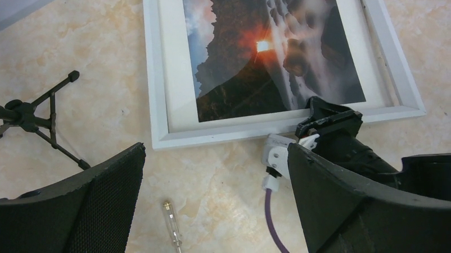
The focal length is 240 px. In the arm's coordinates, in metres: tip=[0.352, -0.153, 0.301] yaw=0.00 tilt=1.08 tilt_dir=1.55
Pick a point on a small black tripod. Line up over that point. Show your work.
Small black tripod: pixel (16, 115)
Where the gripper would land: (210, 163)
Offset right in the picture ≈ -0.262 m
Offset up in the picture ≈ 0.058 m
Picture right, in the arm's axes = (cos(yaw), sin(yaw)) = (cos(0.00), sin(0.00)) = (1.000, 0.000)
Picture up, in the arm's axes = (-sin(yaw), cos(yaw)) = (0.000, 1.000)
Move = offset right × picture right + offset up × picture up = -0.262 × (1.000, 0.000) + 0.058 × (0.000, 1.000) = (-0.262, 0.058) m
New position = tip + move = (0.352, -0.153) + (-0.262, 0.058) = (0.090, -0.095) m
Length of the move = √((-0.262)² + 0.058²) = 0.268 m
Lined up to begin with (within 0.02 m)? 0.268 ≥ 0.02, so no
